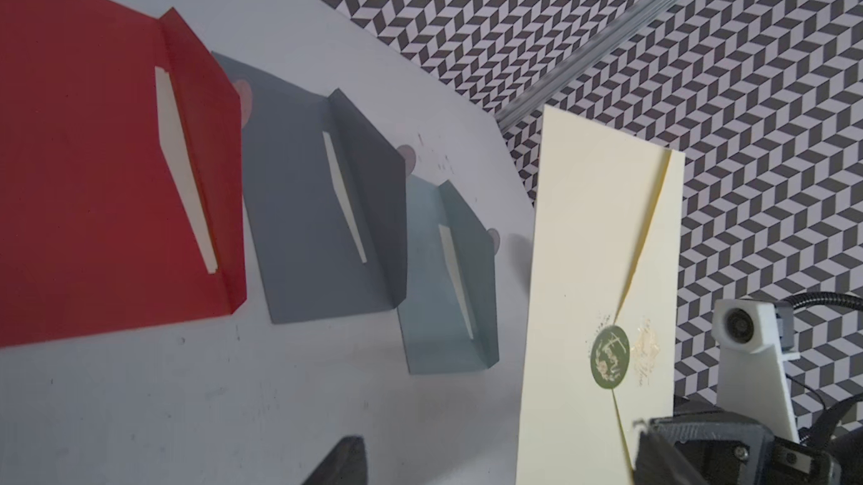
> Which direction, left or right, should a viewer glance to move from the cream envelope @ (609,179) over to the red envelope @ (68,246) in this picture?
Left
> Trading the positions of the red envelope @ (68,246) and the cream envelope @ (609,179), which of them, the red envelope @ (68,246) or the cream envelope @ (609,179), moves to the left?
The cream envelope
